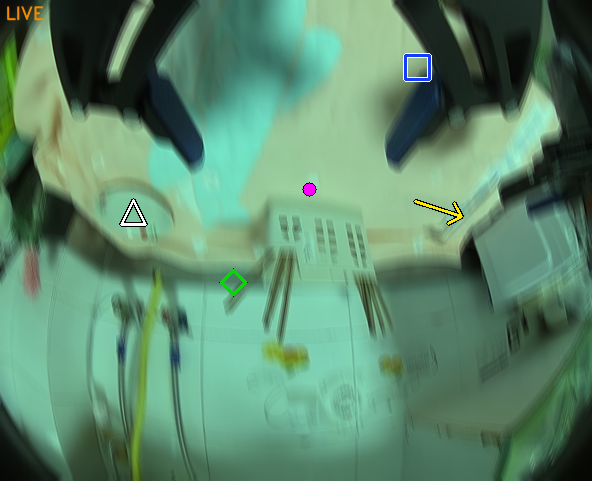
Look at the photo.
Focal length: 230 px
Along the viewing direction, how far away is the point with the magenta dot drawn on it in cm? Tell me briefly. Roughly 39.6 cm from the viewpoint.
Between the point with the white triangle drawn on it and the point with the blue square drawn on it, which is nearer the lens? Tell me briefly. The point with the blue square drawn on it, it seems.
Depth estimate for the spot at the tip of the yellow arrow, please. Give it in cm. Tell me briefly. Looks like 44.1 cm.
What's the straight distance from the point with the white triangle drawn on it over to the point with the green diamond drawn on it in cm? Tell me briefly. roughly 27.6 cm
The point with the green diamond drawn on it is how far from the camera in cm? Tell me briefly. Roughly 48.3 cm from the viewpoint.
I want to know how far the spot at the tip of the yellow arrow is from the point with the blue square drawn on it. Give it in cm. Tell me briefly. Just about 38.6 cm.
